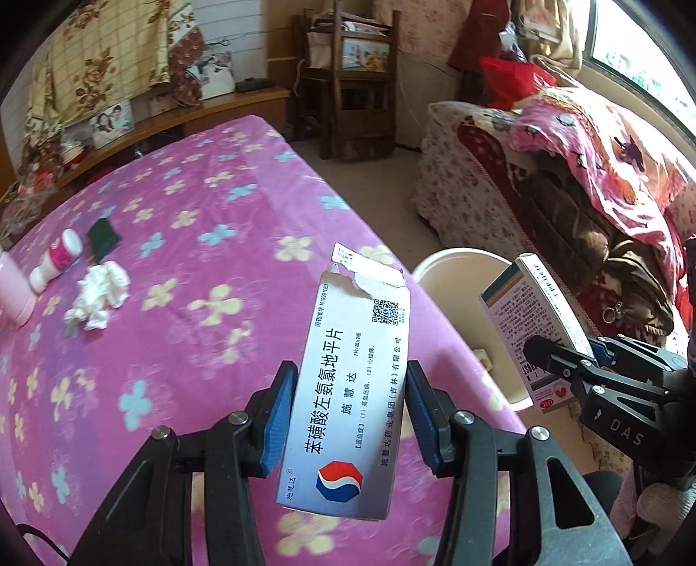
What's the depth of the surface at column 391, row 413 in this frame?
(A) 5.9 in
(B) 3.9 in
B
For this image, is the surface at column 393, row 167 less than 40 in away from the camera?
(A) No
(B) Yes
A
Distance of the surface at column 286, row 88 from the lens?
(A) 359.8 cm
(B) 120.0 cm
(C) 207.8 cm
B
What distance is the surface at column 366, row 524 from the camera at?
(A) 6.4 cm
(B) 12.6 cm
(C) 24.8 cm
B
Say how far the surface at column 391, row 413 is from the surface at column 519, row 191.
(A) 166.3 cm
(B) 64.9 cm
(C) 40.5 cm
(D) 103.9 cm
B
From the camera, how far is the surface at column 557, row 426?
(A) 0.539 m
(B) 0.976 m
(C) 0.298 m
A
